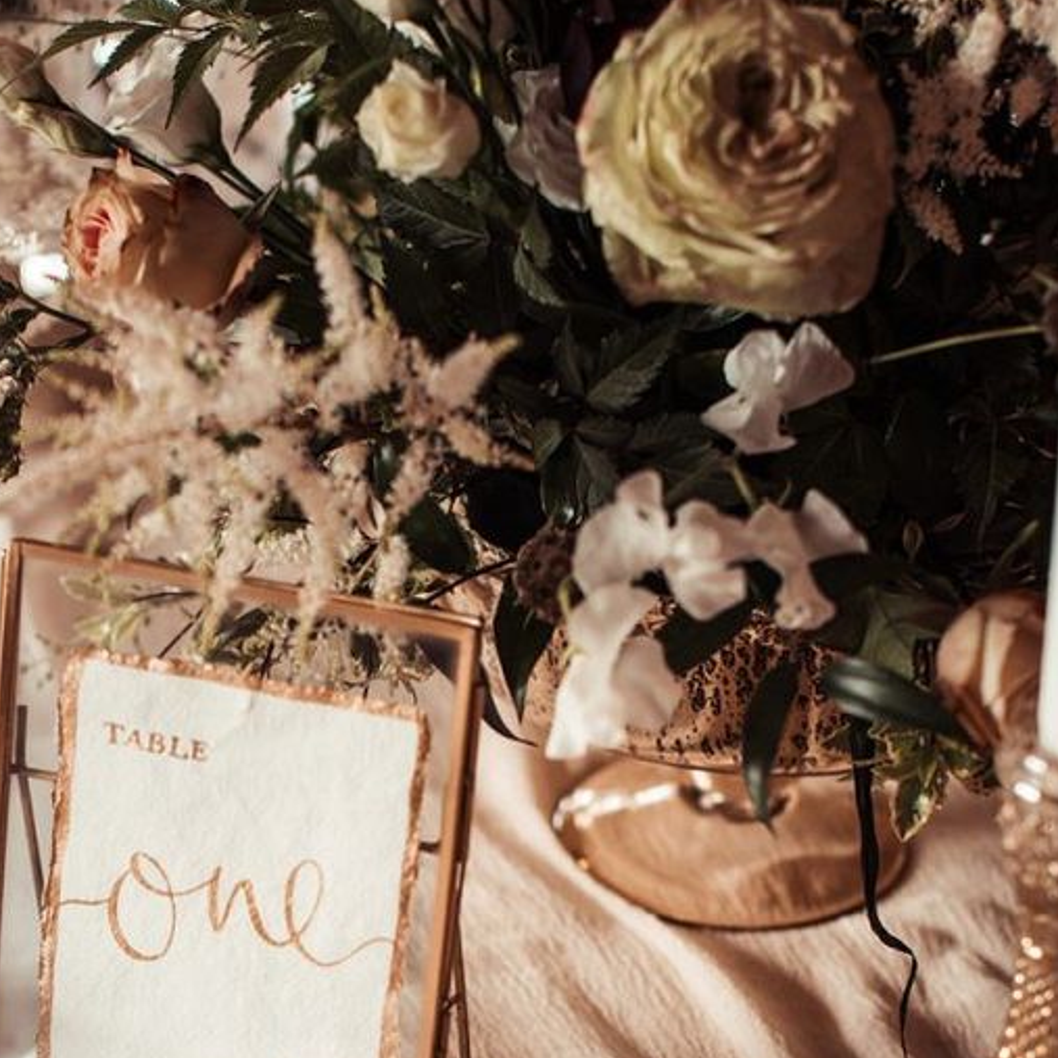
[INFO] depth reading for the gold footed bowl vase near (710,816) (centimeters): 95.9
